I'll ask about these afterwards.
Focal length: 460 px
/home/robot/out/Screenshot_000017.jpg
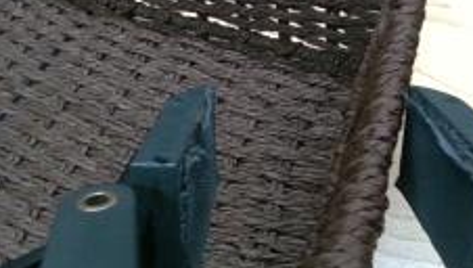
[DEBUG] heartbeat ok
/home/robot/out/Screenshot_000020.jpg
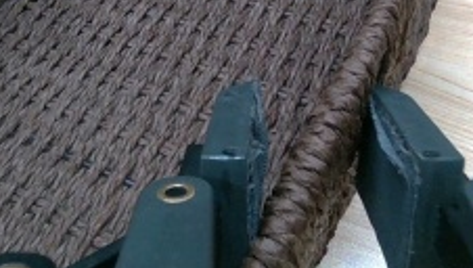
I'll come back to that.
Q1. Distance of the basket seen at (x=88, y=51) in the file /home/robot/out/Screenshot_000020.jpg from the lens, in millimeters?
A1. 249

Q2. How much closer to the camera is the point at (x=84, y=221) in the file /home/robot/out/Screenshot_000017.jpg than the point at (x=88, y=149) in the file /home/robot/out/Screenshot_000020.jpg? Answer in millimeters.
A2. 150

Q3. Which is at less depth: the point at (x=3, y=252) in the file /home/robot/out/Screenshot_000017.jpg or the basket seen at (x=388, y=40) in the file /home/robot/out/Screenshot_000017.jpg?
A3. basket seen at (x=388, y=40) in the file /home/robot/out/Screenshot_000017.jpg

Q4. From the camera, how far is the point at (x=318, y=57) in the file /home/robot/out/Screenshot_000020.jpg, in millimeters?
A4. 219

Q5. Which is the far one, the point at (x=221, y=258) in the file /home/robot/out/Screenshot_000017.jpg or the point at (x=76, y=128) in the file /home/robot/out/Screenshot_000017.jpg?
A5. point at (x=76, y=128) in the file /home/robot/out/Screenshot_000017.jpg

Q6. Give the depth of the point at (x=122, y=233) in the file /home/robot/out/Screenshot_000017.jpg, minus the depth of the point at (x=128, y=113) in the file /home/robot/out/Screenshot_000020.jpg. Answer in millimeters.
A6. -159

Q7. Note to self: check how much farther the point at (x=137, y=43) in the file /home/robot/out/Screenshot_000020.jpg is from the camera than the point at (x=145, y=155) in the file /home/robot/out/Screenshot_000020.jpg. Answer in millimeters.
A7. 38

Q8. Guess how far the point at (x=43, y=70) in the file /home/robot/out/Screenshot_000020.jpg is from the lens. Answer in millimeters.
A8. 248

